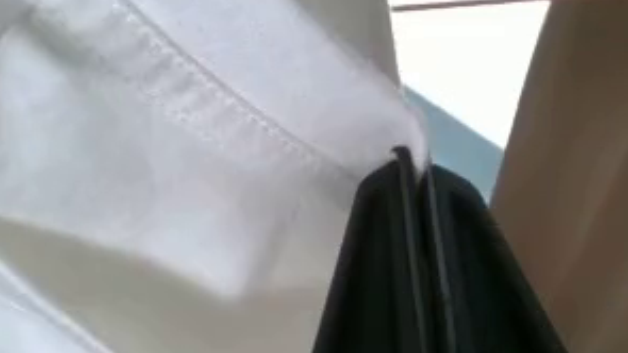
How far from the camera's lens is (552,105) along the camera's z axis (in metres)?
0.696

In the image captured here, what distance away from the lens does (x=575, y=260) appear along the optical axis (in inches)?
33.94

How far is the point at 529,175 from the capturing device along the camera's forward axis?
30.85 inches

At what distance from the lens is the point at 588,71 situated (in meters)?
0.644

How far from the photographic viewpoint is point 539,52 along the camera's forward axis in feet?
2.152

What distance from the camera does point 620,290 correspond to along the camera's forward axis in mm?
765

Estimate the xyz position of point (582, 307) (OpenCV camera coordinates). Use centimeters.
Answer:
(35.0, 17.1, 87.2)

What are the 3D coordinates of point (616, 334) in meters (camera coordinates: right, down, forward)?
(0.379, 0.198, 0.831)

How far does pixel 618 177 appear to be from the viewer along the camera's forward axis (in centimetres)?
72.0

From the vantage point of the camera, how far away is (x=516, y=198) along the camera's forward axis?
2.693 ft

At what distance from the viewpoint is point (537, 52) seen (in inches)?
25.93
